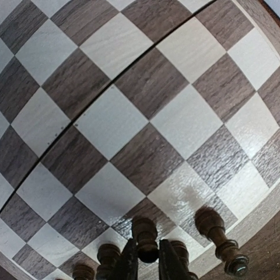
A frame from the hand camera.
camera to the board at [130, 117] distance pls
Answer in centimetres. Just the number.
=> 10.3
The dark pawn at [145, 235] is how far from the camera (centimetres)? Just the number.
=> 9.9
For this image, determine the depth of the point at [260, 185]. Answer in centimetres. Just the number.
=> 11.2
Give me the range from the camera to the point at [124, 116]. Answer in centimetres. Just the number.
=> 10.3
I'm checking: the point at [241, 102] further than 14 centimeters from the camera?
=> No
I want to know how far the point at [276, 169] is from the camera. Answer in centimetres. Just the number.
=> 11.1
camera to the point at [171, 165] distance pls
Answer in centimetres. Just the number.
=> 10.8
